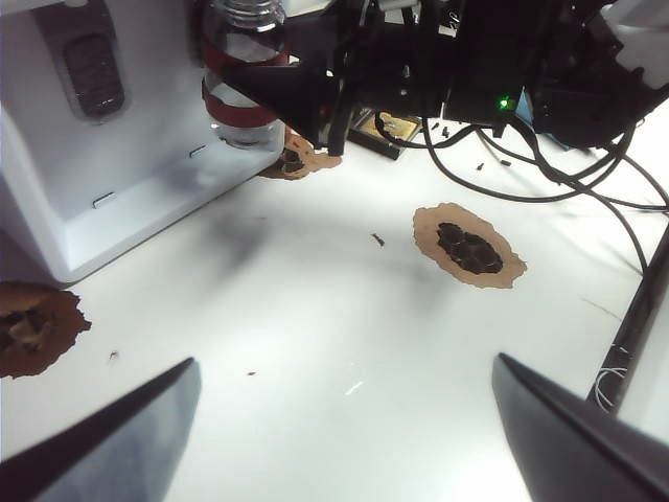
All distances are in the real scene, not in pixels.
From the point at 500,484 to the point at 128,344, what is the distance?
0.27 meters

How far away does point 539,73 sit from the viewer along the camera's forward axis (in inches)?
10.49

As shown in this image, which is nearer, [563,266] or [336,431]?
[336,431]

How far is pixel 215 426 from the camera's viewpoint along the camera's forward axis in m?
0.32

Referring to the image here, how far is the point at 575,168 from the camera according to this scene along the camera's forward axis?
550mm

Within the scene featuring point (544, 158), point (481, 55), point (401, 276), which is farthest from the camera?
point (544, 158)

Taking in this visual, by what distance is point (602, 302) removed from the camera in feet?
1.38

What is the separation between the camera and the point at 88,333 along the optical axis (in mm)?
350

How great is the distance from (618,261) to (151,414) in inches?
18.81

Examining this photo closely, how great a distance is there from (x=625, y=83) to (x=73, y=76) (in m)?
0.32

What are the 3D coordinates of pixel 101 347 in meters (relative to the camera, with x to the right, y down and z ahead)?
(-0.174, 0.069, 0.344)

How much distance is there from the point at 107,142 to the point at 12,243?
118 millimetres

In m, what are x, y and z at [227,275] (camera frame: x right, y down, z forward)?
(-0.096, 0.019, 0.394)

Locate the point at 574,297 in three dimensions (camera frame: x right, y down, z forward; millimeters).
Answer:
(205, 40, 423)

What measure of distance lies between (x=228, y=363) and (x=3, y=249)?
216 millimetres

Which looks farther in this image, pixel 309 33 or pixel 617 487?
pixel 309 33

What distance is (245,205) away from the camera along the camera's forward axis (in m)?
0.45

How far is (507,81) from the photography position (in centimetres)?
27.6

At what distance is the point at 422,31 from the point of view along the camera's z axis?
0.28 m

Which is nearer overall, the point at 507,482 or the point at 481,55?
the point at 481,55

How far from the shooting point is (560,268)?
1.453 feet

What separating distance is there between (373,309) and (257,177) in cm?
18.8

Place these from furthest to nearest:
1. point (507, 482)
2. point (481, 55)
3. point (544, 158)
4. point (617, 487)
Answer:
point (544, 158) > point (507, 482) > point (481, 55) > point (617, 487)
